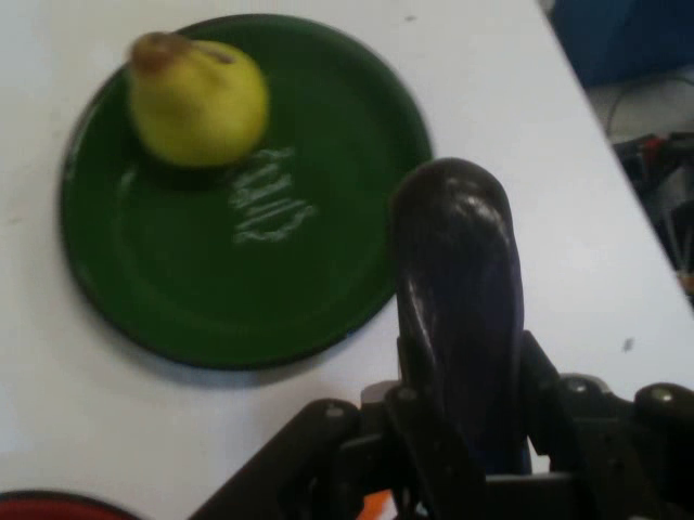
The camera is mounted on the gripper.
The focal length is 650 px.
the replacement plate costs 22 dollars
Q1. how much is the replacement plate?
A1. 22 dollars

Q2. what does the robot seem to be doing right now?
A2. it seems to be holding an eggplant and moving it near a plate, maybe to put it down there.

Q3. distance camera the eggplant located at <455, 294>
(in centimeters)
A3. about 16.1 centimetres

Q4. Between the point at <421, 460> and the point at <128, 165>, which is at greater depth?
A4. the point at <128, 165>

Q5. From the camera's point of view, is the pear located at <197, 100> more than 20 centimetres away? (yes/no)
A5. yes

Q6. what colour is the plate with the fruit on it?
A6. the plate is dark green with a darker rim.

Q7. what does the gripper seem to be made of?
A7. it looks like black plastic or metal parts held together with screws.

